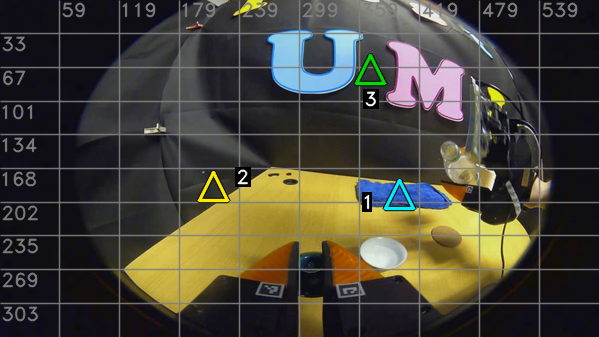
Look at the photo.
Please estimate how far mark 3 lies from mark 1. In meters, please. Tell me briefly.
Measured point to point, mark 3 and mark 1 are 0.479 m apart.

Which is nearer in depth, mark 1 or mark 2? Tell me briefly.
Between mark 1 and mark 2, the one more in the foreground is mark 1.

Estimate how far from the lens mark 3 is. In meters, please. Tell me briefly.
Mark 3 lies at roughly 0.394 m from the camera.

